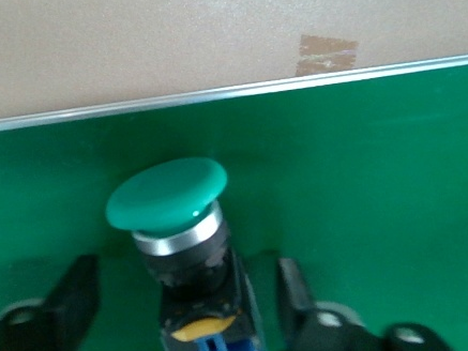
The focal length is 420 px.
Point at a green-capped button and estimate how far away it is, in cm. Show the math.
Position in the image: (165, 199)
Edge pixels: (109, 223), (226, 174)
Span in the image = sqrt((226 - 109)**2 + (223 - 174)**2) = 127 px
True span ~ 4.2 cm
Distance = focal length * true span / span in the image = 420 * 4.2 / 127 = 13.9 cm
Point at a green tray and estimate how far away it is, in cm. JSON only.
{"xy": [401, 183], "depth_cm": 15.1}
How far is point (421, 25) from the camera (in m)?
0.209
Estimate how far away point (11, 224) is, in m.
0.151
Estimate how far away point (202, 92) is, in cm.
21.3
